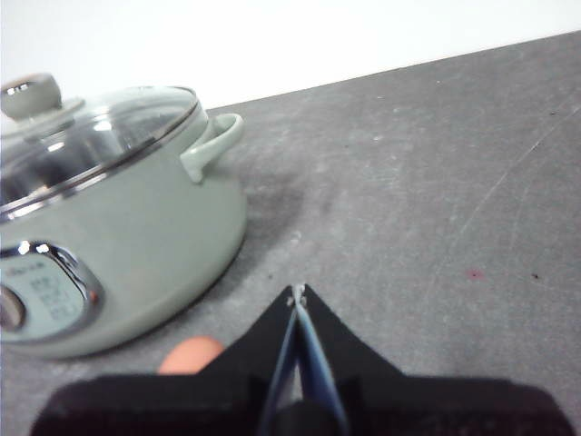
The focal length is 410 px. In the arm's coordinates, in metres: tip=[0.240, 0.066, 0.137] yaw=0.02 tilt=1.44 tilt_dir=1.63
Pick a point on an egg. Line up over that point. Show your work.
Egg: at (196, 351)
Where the gripper would land: below the image
Offset right in the image ≈ -0.087 m
Offset up in the image ≈ 0.078 m
Image right, in the arm's axes = (cos(yaw), sin(yaw)) = (cos(0.02), sin(0.02)) = (1.000, 0.020)
Image up, in the arm's axes = (-sin(yaw), cos(yaw)) = (-0.020, 1.000)
Move = offset right * image right + offset up * image up = -0.087 * (1.000, 0.020) + 0.078 * (-0.020, 1.000) = (-0.089, 0.076) m
New position = tip + move = (0.240, 0.066) + (-0.089, 0.076) = (0.151, 0.142) m
Distance to move = sqrt((-0.089)^2 + 0.076^2) = 0.117 m
Lined up before the move (within 0.02 m)? 0.117 >= 0.02, so no
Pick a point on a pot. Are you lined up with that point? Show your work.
Pot: at (123, 217)
Where the gripper would land: below the image
Offset right in the image ≈ -0.123 m
Offset up in the image ≈ 0.134 m
Image right, in the arm's axes = (cos(yaw), sin(yaw)) = (cos(0.02), sin(0.02)) = (1.000, 0.020)
Image up, in the arm's axes = (-sin(yaw), cos(yaw)) = (-0.020, 1.000)
Move = offset right * image right + offset up * image up = -0.123 * (1.000, 0.020) + 0.134 * (-0.020, 1.000) = (-0.126, 0.132) m
New position = tip + move = (0.240, 0.066) + (-0.126, 0.132) = (0.114, 0.198) m
Distance to move = sqrt((-0.126)^2 + 0.132^2) = 0.182 m
Lined up (within 0.02 m)? 0.182 >= 0.02, so no
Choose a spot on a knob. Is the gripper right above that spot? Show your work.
Knob: at (31, 95)
Where the gripper would land: below the image
Offset right in the image ≈ -0.190 m
Offset up in the image ≈ 0.207 m
Image right, in the arm's axes = (cos(yaw), sin(yaw)) = (cos(0.02), sin(0.02)) = (1.000, 0.020)
Image up, in the arm's axes = (-sin(yaw), cos(yaw)) = (-0.020, 1.000)
Move = offset right * image right + offset up * image up = -0.190 * (1.000, 0.020) + 0.207 * (-0.020, 1.000) = (-0.194, 0.203) m
New position = tip + move = (0.240, 0.066) + (-0.194, 0.203) = (0.046, 0.269) m
Distance to move = sqrt((-0.194)^2 + 0.203^2) = 0.281 m
Lined up (within 0.02 m)? 0.281 >= 0.02, so no
